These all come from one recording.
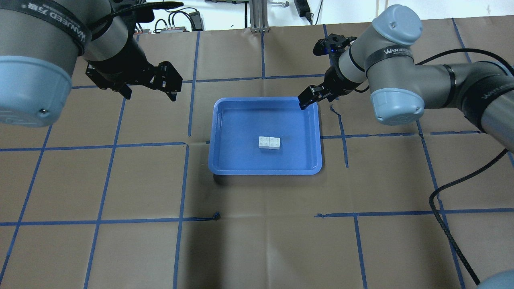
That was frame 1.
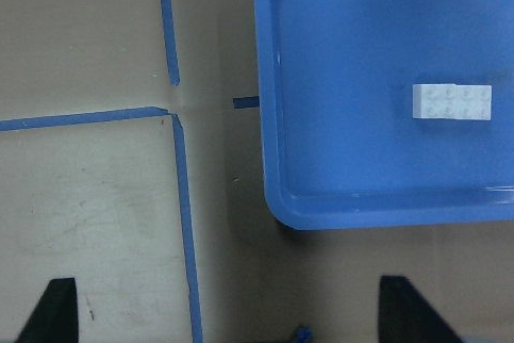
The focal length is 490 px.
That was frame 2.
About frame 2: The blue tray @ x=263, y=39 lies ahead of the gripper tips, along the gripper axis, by 11.7 in.
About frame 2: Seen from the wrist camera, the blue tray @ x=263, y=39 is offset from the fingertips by 2.0 in right.
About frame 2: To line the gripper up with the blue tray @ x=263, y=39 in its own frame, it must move 3.3 in up.
